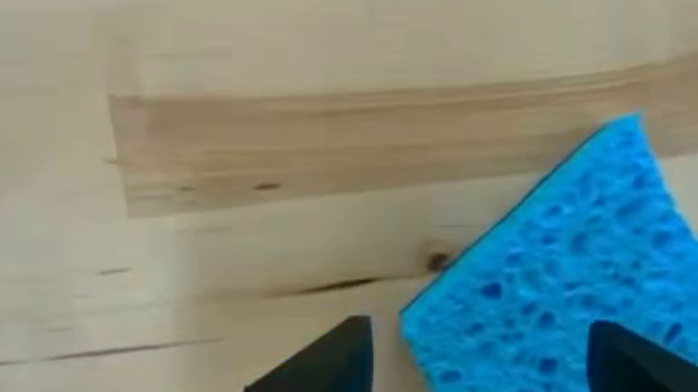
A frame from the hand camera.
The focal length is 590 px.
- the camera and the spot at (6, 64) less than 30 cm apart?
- Yep.
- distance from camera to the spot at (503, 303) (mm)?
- The depth is 114 mm.
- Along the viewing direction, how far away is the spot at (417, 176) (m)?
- That's 0.131 m.
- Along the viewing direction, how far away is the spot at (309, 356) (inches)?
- The depth is 3.4 in.
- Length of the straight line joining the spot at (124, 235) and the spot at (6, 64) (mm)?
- My estimate is 42 mm.
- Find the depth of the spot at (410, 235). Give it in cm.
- Maybe 13.2 cm.
